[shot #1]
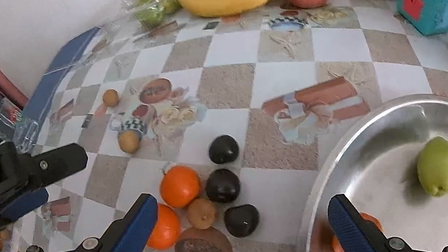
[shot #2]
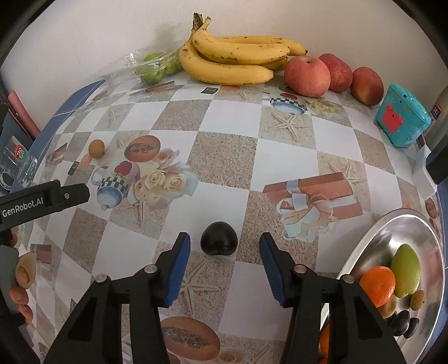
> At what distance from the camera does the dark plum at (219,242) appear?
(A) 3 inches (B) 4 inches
(B) 4 inches
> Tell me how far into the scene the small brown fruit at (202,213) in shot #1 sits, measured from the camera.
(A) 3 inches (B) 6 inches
(B) 6 inches
